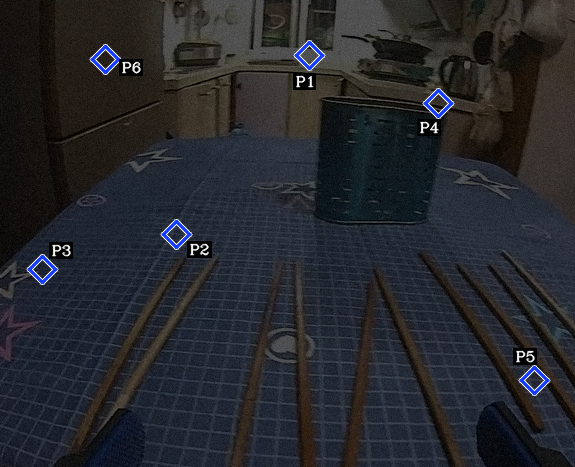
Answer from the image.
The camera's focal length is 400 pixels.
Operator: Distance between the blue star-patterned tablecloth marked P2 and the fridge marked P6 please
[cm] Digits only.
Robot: 70.3
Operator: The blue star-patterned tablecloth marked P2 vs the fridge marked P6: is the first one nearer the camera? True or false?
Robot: True
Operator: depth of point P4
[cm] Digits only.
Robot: 158.4
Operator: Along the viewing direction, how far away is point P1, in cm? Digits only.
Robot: 329.7
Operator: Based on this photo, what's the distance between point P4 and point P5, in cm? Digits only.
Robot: 157.1
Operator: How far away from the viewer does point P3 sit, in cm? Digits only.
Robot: 36.1
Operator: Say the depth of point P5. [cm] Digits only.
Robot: 23.9
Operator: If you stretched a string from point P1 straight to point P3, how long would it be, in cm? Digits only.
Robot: 337.4
